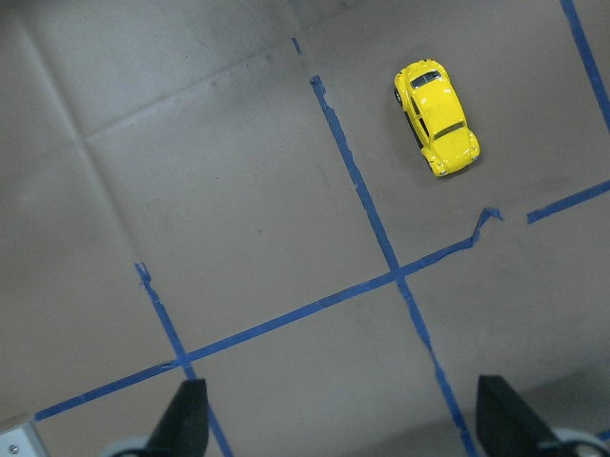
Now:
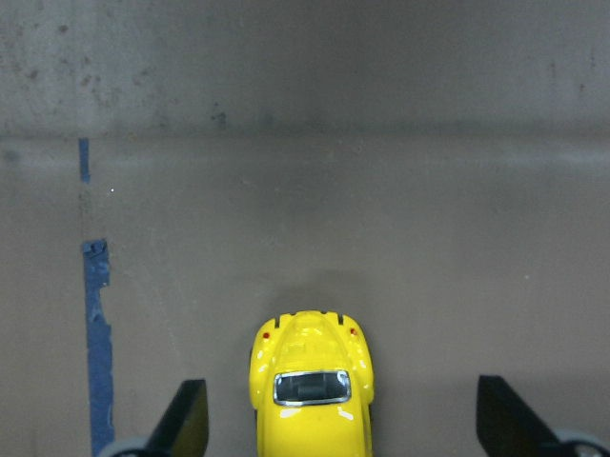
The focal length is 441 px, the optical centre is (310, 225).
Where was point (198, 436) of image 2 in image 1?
on the gripper
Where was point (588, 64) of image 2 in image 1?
out of view
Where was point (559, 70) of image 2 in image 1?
out of view
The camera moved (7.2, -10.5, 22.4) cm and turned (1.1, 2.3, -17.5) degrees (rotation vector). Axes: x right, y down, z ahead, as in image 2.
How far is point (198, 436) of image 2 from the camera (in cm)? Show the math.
In image 1: it moves with the camera, so can't triangulate
Estimated depth ≈ 13.5 cm
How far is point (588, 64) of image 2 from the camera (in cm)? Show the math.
In image 1: out of view, so can't triangulate
Estimated depth ≈ 17.6 cm
